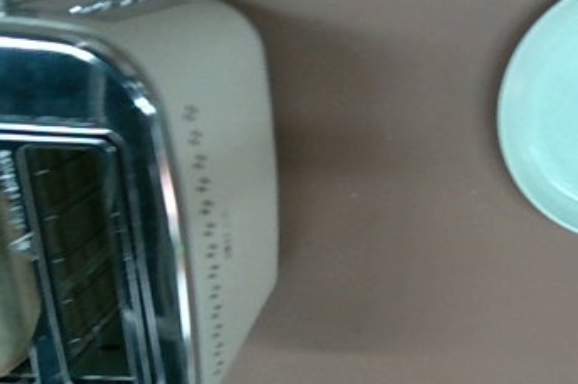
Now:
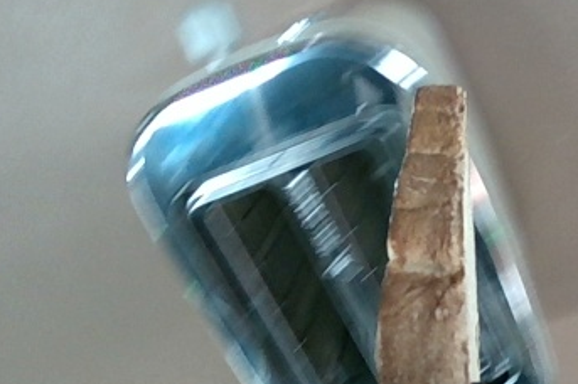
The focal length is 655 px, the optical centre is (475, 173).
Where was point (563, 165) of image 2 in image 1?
[346, 219]
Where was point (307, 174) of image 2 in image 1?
[20, 151]
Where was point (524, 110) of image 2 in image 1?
[328, 156]
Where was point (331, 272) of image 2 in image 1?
[14, 246]
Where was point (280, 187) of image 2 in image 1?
out of view
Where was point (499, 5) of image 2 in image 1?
[339, 55]
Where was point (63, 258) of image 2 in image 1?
out of view
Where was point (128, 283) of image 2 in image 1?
out of view
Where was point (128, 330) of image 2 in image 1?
out of view
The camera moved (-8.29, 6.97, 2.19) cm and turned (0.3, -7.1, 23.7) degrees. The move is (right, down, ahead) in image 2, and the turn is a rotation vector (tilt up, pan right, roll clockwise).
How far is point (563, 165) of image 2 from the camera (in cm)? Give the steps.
Same point in image 1: (346, 219)
Lens distortion: small
With the camera's turn undone = (346, 219) rotated by (-0.3, 7.1, -23.7) degrees = (456, 253)
Shift in x = 456 - 563 = -107 px
Pixels from centre = 456 - 475 = -19 px
Depth = (focal length * move right - pixels from centre * move ahead) / shift = (655 * (-8.29) - (-19) * 2.19) / (-107) = (-5429.95 - (-41.61)) / (-107) = -5388.34 / (-107) = 50.4 cm
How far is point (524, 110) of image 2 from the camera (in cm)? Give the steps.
Same point in image 1: (328, 156)
Lens distortion: small
With the camera's turn undone = (328, 156) rotated by (-0.3, 7.1, -23.7) degrees = (415, 203)
Shift in x = 415 - 524 = -109 px
Pixels from centre = 415 - 475 = -60 px
Depth = (focal length * move right - pixels from centre * move ahead) / shift = (655 * (-8.29) - (-60) * 2.19) / (-109) = (-5429.95 - (-131.4)) / (-109) = -5298.55 / (-109) = 48.6 cm
